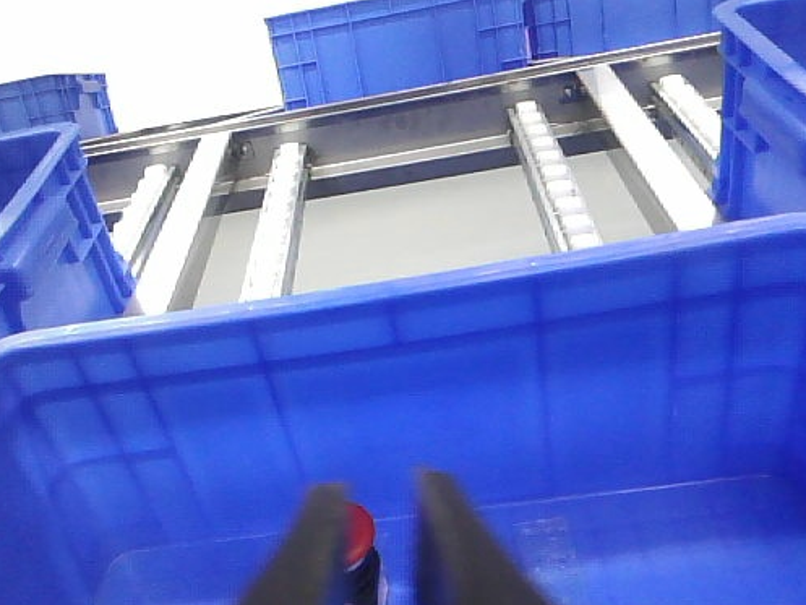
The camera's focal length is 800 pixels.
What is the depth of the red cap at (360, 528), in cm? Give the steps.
True size ≈ 2.6 cm
Edges: (359, 560), (361, 507)
Apparent size = √((361 − 359)² + (560 − 507)²) = 53 px
Distance from the camera = focal length × true size / apparent size = 800 × 2.6 / 53 = 39.2 cm
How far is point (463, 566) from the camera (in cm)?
8.6
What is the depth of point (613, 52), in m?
1.027
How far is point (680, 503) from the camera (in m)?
0.445
